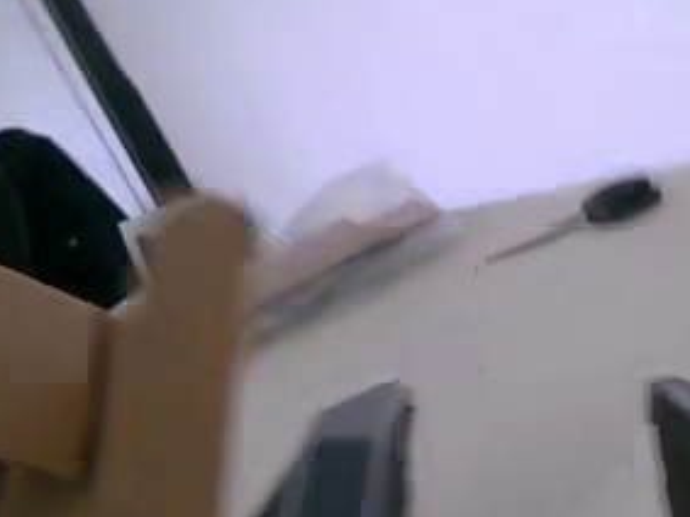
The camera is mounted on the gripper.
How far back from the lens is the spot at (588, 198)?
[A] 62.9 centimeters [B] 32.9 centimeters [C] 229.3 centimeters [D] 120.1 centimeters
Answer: A
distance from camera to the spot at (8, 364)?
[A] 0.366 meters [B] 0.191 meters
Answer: B
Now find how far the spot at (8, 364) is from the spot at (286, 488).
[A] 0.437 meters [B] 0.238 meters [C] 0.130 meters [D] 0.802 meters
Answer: C
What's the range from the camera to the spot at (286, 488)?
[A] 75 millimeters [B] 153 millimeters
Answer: A
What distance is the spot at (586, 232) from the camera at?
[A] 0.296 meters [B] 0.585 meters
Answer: B
